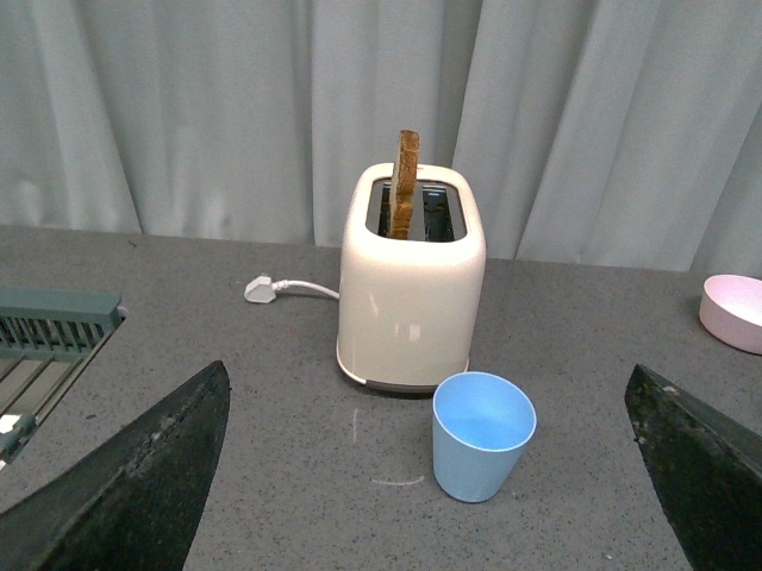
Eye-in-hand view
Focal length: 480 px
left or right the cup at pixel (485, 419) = right
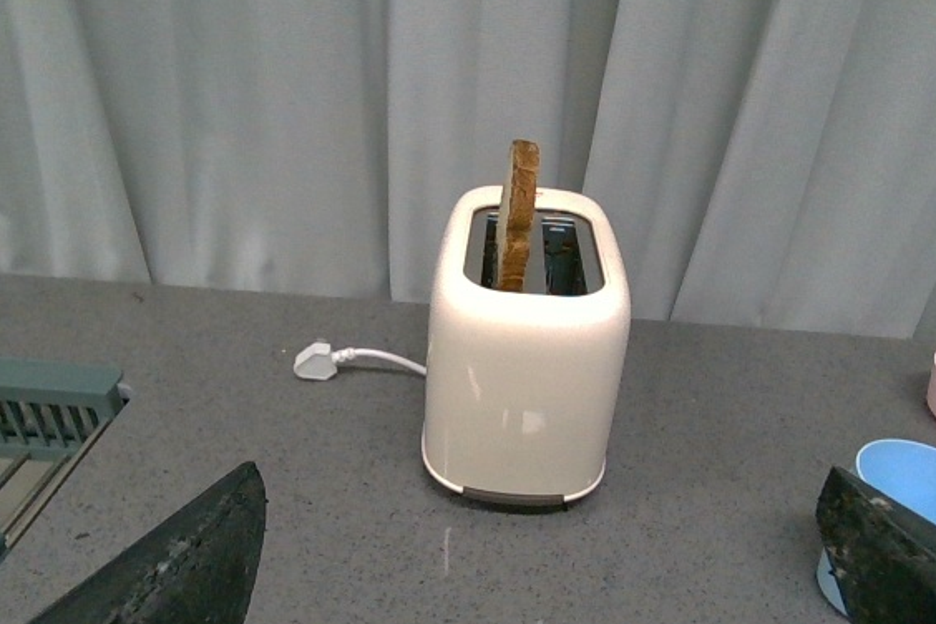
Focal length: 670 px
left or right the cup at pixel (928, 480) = right
